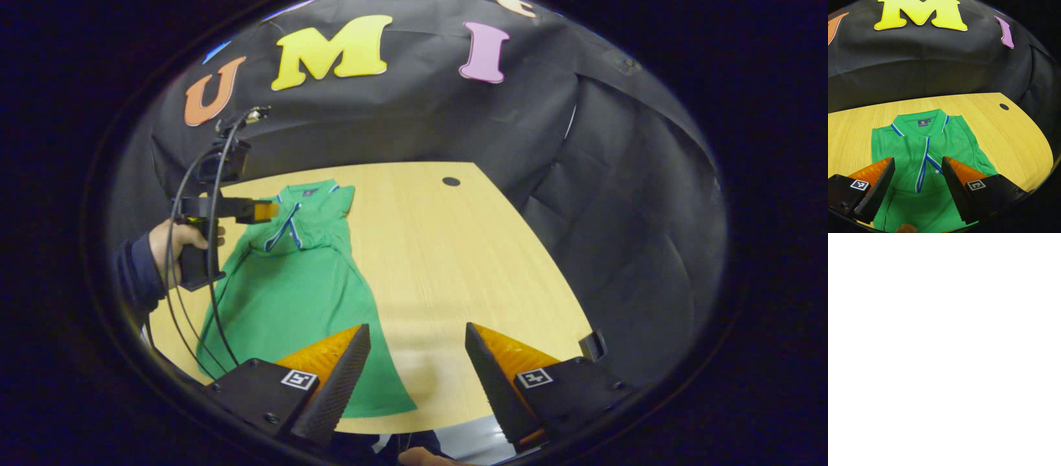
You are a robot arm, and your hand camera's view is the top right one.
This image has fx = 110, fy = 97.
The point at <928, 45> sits 10.2in from the camera.
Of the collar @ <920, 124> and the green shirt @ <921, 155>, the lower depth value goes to the green shirt.
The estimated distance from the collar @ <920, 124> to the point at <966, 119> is 5.7in.
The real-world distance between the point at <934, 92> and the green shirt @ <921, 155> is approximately 11.4in.
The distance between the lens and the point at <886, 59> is 9.7in.
